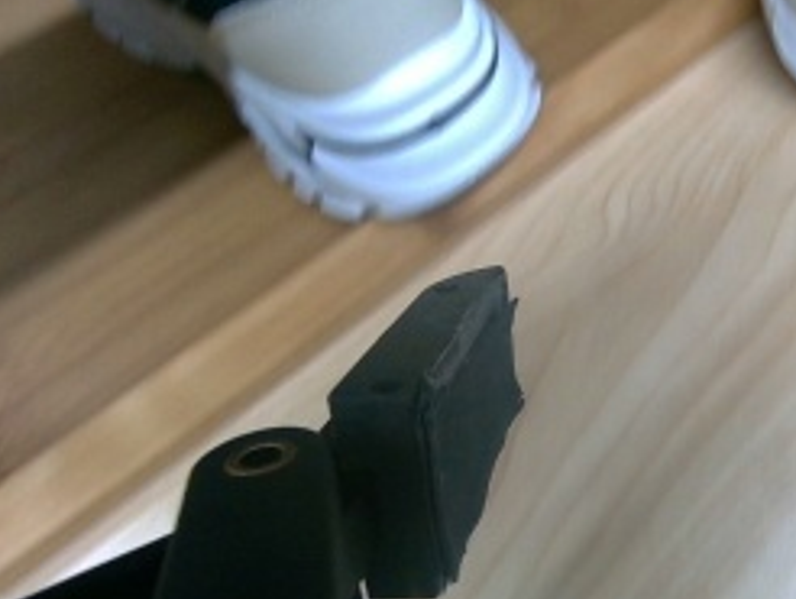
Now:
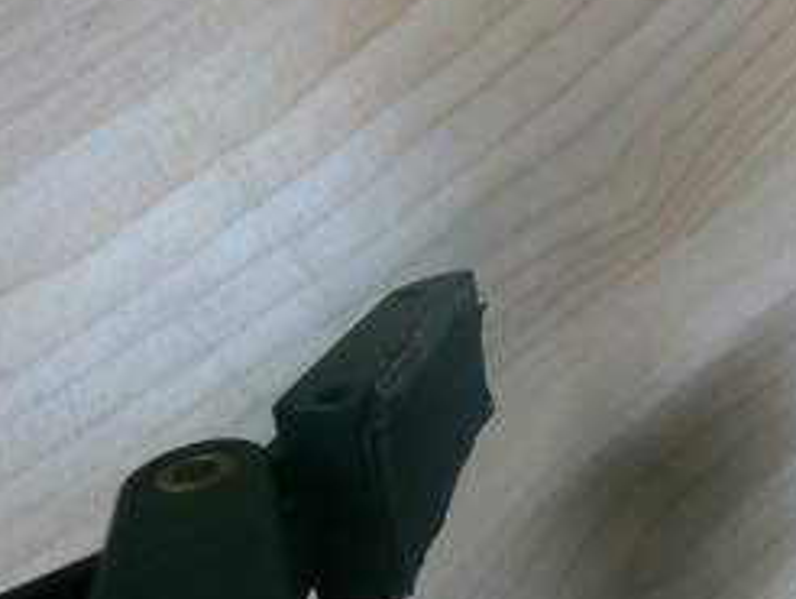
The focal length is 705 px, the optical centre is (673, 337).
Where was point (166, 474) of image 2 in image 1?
on the gripper
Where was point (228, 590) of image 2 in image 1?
on the gripper
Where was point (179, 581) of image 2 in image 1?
on the gripper
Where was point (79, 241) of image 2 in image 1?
out of view
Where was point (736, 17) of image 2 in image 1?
out of view
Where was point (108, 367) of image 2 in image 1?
out of view
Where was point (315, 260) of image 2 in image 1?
out of view
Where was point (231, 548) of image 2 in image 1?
on the gripper
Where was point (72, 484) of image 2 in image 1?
out of view
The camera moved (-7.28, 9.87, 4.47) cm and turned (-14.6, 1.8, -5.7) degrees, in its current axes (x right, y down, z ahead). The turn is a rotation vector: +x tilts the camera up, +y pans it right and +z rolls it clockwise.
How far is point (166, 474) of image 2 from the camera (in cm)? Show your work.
Same point in image 1: it moves with the camera, so can't triangulate
Depth by eye ≈ 6.9 cm
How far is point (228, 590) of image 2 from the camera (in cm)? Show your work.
Same point in image 1: it moves with the camera, so can't triangulate
Depth by eye ≈ 5.6 cm
